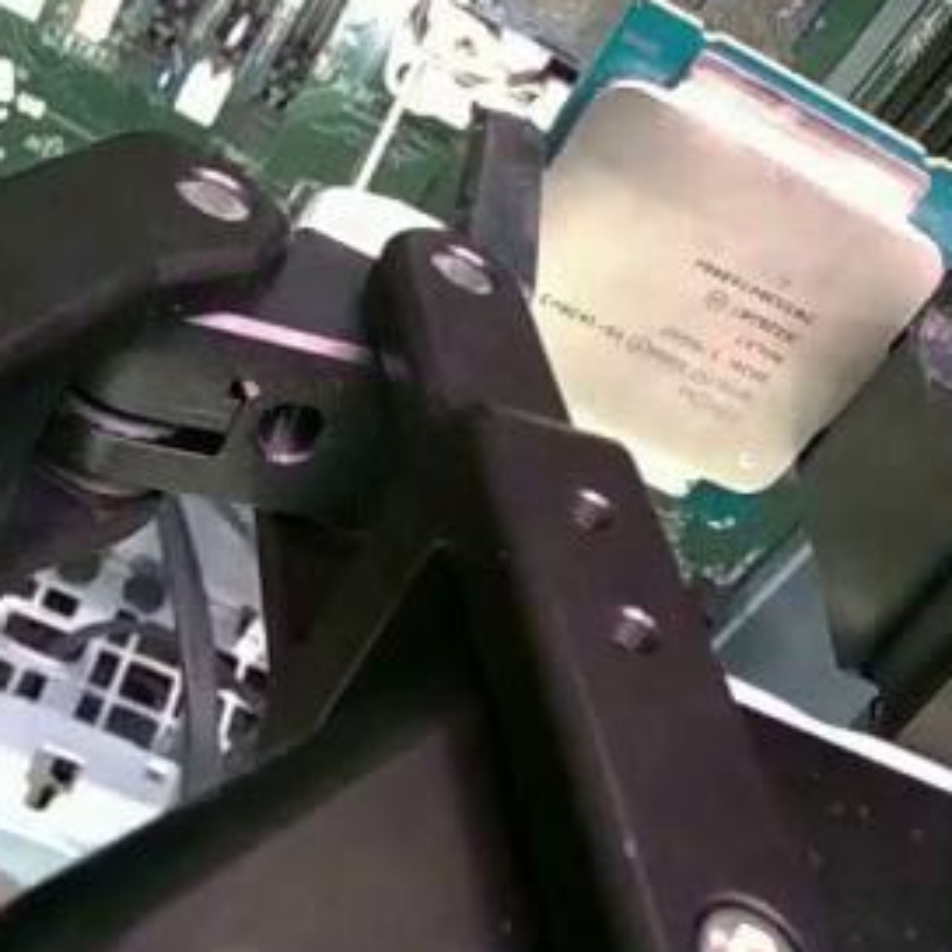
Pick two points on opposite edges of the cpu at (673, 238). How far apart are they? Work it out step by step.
Physical size ≈ 4.2 cm
Edge pixels: (547, 162), (876, 362)
Apparent size = sqrt((876 - 547)^2 + (362 - 162)^2) = 385 px
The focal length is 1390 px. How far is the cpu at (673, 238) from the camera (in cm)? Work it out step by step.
Distance from the camera = focal length * physical size / apparent size = 1390 * 4.2 / 385 = 15.2 cm
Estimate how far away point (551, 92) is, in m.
0.24
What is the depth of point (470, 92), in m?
0.24
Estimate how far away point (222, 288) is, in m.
0.10
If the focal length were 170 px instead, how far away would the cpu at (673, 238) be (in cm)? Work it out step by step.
Distance from the camera = focal length * physical size / apparent size = 170 * 4.2 / 385 = 1.9 cm
